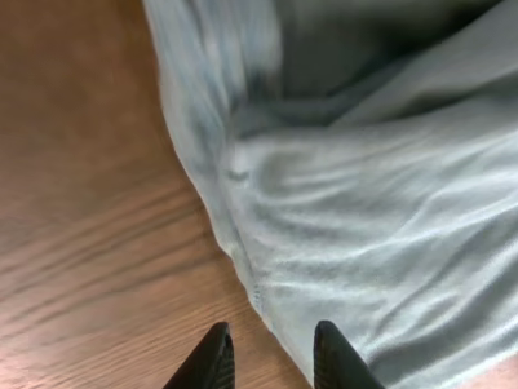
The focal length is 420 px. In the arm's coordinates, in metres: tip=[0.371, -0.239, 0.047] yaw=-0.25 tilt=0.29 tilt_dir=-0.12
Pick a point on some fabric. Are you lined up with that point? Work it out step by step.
Fabric: pixel (426, 109)
Going straight down, the gripper lands at: (236, 247)
Offset right in the image ~ 0.050 m
Offset up in the image ~ 0.045 m
Image right, in the arm's axes = (cos(yaw), sin(yaw)) = (cos(-0.25), sin(-0.25)) = (0.969, -0.247)
Image up, in the arm's axes = (-sin(yaw), cos(yaw)) = (0.247, 0.969)
Move = offset right * image right + offset up * image up = 0.050 * (0.969, -0.247) + 0.045 * (0.247, 0.969) = (0.060, 0.031) m
Goal = tip + move = (0.371, -0.239) + (0.060, 0.031) = (0.431, -0.208) m
Length of the move = sqrt(0.060**2 + 0.031**2) = 0.068 m
Lined up (within 0.02 m)? 0.068 >= 0.02, so no
